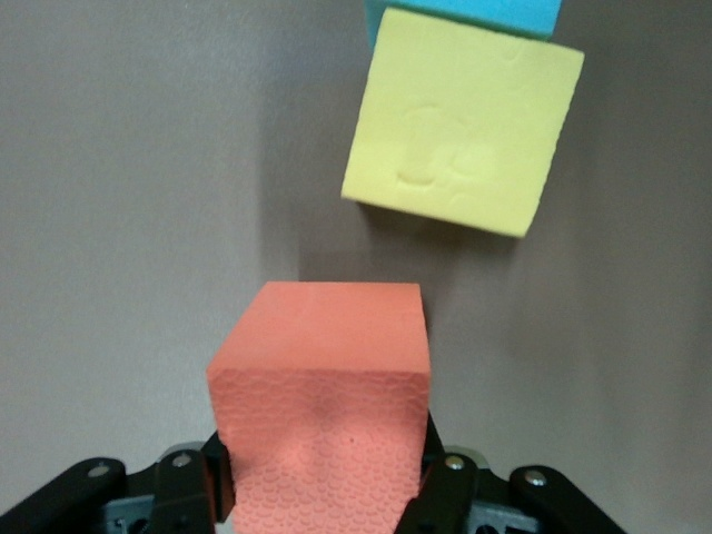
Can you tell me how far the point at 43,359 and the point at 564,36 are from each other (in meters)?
0.279

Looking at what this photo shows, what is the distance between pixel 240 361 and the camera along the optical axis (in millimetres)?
114

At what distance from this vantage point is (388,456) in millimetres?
118

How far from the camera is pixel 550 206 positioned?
0.653 feet

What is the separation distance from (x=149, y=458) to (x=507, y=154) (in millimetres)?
215

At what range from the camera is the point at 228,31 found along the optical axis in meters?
0.179

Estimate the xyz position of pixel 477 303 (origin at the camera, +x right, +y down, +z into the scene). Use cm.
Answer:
(5.7, 1.5, 20.7)

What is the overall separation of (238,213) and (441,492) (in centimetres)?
14.2

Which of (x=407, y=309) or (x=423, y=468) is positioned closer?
(x=423, y=468)

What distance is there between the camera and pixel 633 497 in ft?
0.760

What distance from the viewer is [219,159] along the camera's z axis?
0.619 ft

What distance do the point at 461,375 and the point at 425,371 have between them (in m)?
0.111

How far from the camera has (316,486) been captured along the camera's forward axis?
121mm

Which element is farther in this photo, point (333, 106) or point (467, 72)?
point (333, 106)

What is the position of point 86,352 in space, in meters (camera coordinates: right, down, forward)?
(-0.129, 0.038, 0.202)

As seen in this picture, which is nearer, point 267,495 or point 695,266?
point 267,495

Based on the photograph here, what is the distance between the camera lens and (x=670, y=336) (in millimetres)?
214

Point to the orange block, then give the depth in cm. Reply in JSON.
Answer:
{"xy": [324, 413], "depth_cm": 11.4}
